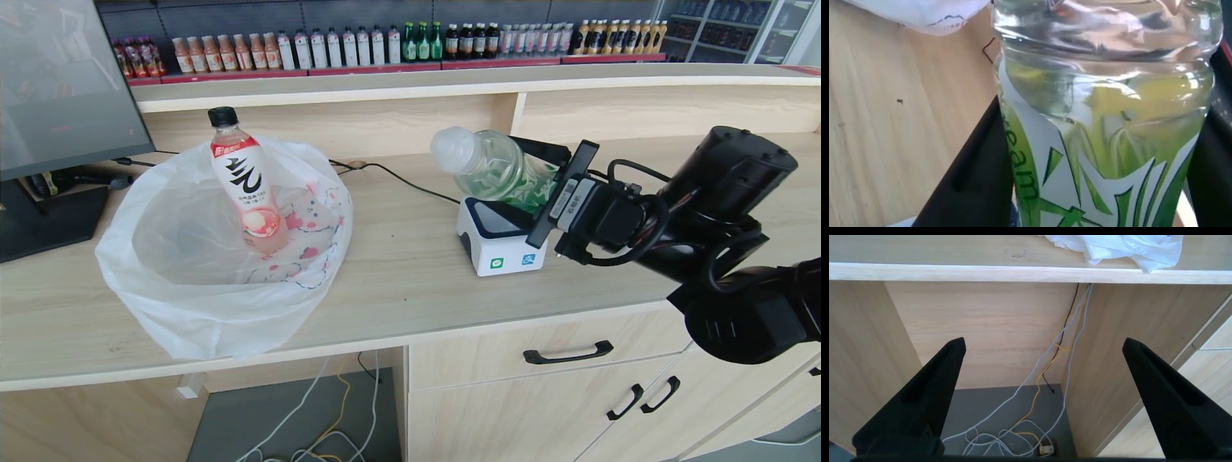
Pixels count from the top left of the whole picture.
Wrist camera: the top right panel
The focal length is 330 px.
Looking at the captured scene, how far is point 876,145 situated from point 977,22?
0.340 m

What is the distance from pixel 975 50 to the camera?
1.589 ft

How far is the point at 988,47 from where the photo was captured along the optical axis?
53.5 centimetres

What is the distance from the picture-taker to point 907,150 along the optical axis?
27.2 centimetres

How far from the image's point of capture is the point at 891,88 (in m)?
0.290

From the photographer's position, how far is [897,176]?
9.83 inches

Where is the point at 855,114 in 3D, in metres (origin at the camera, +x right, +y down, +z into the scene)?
(-0.121, 0.001, 0.245)

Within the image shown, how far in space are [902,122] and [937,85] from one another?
0.080 metres

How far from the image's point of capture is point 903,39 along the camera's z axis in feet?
1.103

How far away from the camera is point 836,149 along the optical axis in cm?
22.0

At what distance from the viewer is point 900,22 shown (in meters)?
0.296

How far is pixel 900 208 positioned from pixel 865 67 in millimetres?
116

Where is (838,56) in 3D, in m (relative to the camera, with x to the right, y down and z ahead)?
(-0.139, -0.042, 0.256)

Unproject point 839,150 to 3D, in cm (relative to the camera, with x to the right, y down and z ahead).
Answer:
(-11.8, 2.3, 22.1)

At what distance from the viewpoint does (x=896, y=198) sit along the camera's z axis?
239mm
